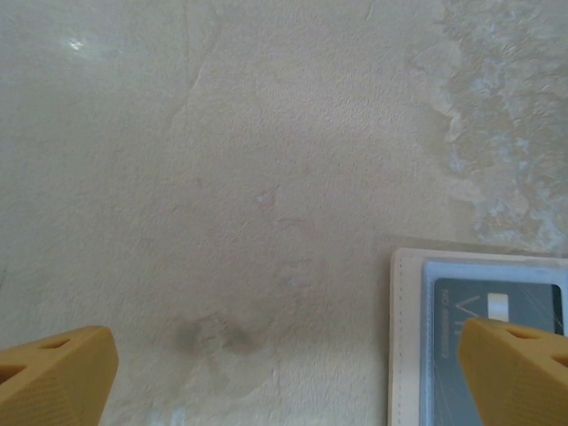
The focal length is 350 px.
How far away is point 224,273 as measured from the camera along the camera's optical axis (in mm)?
136

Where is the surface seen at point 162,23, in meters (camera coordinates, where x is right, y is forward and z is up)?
(-0.052, 0.152, 0.083)

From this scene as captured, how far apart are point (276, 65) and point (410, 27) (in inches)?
2.63

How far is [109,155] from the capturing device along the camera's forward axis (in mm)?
140

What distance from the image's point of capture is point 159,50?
0.149 m

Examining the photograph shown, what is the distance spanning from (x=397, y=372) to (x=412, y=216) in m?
0.063

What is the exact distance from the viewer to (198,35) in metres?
0.152

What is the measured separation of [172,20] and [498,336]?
16.6 centimetres

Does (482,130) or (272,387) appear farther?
(482,130)

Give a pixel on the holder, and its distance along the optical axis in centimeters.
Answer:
(404, 337), 13.8 centimeters

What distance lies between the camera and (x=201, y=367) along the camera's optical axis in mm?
130

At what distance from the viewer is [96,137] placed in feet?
0.463

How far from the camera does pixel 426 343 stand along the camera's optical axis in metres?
0.136

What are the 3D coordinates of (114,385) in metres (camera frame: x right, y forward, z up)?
(-0.061, 0.127, -0.065)

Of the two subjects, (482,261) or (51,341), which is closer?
(51,341)

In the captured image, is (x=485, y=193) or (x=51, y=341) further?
(x=485, y=193)

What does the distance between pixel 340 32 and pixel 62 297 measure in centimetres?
16.2

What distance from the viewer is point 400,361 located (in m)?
0.136

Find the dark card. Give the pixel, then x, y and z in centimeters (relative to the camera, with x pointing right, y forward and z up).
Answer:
[448, 355], at (6.6, 13.4, -5.7)
